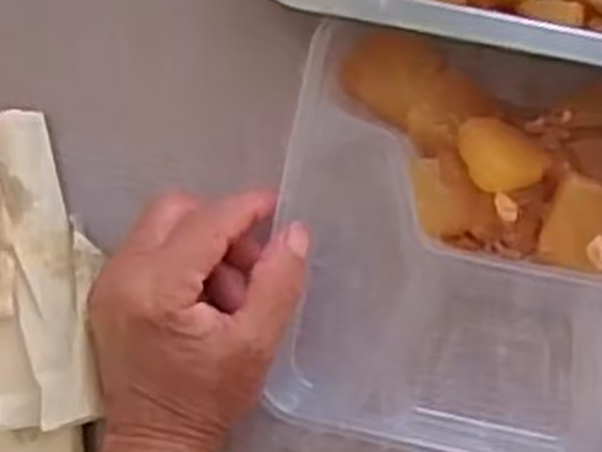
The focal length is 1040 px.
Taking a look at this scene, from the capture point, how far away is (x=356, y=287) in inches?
18.11

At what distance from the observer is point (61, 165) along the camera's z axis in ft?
1.600

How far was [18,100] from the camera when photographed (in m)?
0.493

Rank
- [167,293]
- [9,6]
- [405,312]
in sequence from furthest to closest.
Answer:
1. [9,6]
2. [405,312]
3. [167,293]

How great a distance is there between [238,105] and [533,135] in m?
0.134

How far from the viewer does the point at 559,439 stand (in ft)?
1.447

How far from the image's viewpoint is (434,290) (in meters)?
0.449

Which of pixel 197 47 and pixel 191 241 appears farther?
pixel 197 47

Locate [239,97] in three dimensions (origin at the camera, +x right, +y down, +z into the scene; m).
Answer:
(-0.027, -0.058, 0.479)

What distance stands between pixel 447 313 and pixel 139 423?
0.457 feet

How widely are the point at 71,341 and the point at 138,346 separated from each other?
0.180 feet

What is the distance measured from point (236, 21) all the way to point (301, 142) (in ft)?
0.232

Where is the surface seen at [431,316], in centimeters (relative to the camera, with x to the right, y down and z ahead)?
(5.7, 3.9, 44.9)

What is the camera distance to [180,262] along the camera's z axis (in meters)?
0.419

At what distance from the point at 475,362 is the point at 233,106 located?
0.521 feet

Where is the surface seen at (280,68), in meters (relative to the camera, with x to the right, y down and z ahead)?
(-0.009, -0.070, 0.476)

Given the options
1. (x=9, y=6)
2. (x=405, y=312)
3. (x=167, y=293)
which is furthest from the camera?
(x=9, y=6)

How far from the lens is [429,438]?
447 millimetres

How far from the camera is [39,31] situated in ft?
1.637

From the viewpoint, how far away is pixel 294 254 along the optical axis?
428 mm

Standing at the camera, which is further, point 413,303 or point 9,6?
point 9,6

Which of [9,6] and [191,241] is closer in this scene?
[191,241]

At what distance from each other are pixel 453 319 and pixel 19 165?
203 millimetres
